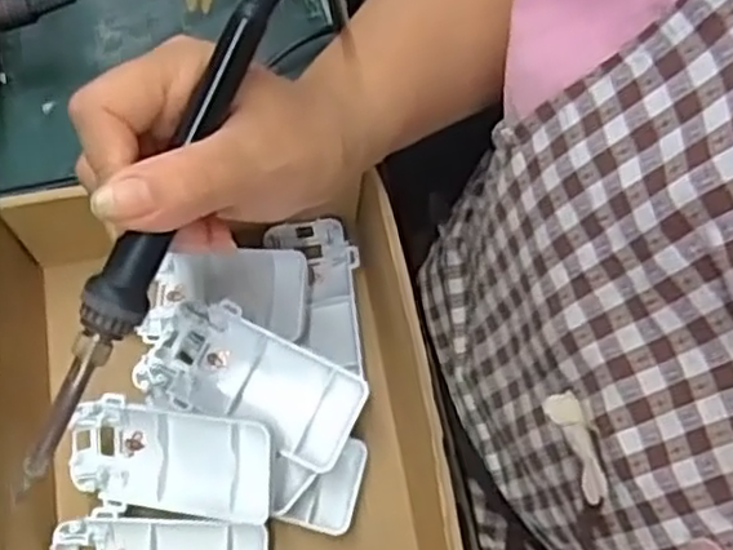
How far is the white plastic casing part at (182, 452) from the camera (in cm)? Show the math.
Edges: (69, 440), (271, 481)
True span ≈ 9.0 cm
Span in the image = √((271 - 69)² + (481 - 440)²) = 206 px
Focal length ≈ 850 px
Depth = focal length · true span / span in the image = 850 · 9.0 / 206 = 37.1 cm
